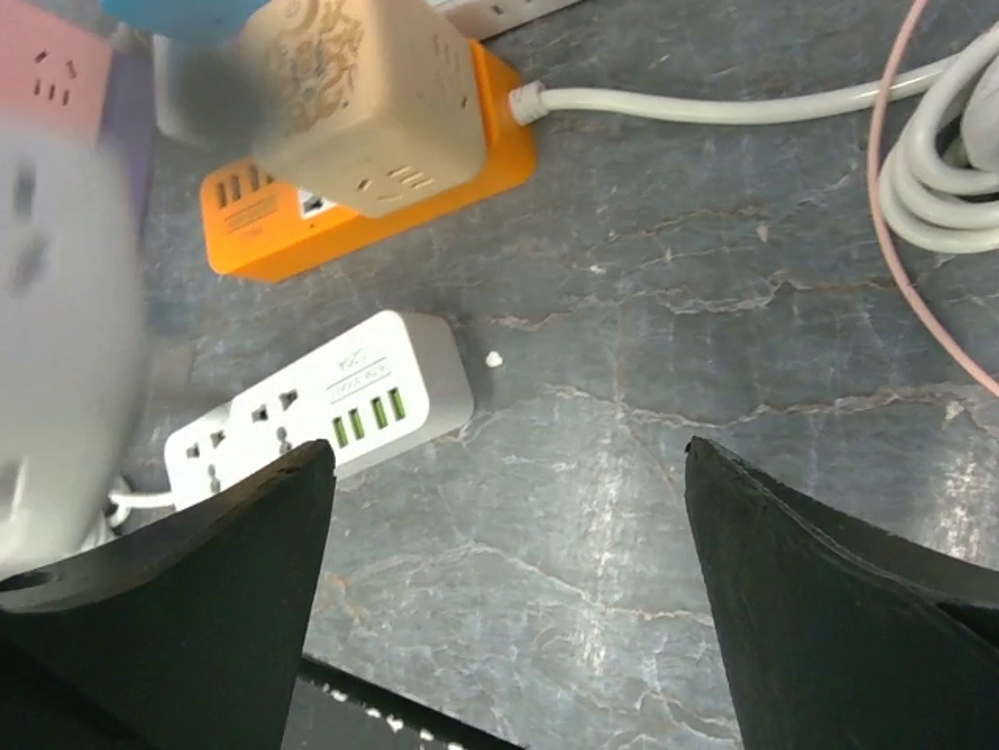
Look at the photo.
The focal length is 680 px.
> Which would be the incorrect pick if the instruction was 'take the one on the left in this view', the purple socket block @ (x=130, y=94) or the white socket block @ (x=373, y=394)?
the white socket block
> If the goal is to get the purple socket block @ (x=130, y=94) farther from the photo's vertical midline, should I tap its left or right side?
right
> In image terms, which way, left or right, should the gripper shift to go from the pink cube @ (x=10, y=63) over to the white socket block @ (x=373, y=394)?
right
> A graduated filter darkens the photo progressively toward its top edge. Which of the pink cube @ (x=10, y=63) or the white socket block @ (x=373, y=394) gets darkened more?
the pink cube
